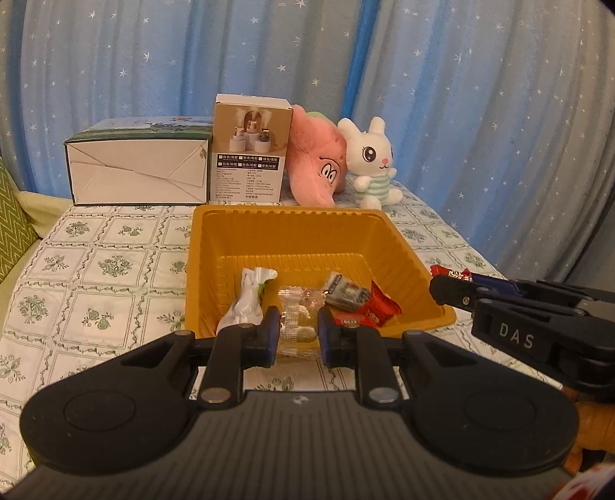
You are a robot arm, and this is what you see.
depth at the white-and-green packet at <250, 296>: 30.2 cm
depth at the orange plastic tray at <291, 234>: 39.5 cm
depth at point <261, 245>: 39.1 cm
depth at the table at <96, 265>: 31.7 cm
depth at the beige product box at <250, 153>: 48.1 cm
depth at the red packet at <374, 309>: 29.2 cm
